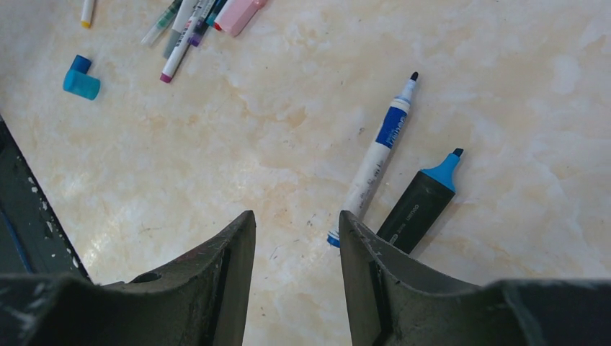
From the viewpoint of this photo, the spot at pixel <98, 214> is 13.5in away.
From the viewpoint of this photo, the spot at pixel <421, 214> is 8.1in away.
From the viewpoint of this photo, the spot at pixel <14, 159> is 16.4in away.
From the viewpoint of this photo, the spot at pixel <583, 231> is 7.2in away.
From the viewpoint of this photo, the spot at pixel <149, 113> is 13.1in away.
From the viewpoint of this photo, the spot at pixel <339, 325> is 9.1in away.
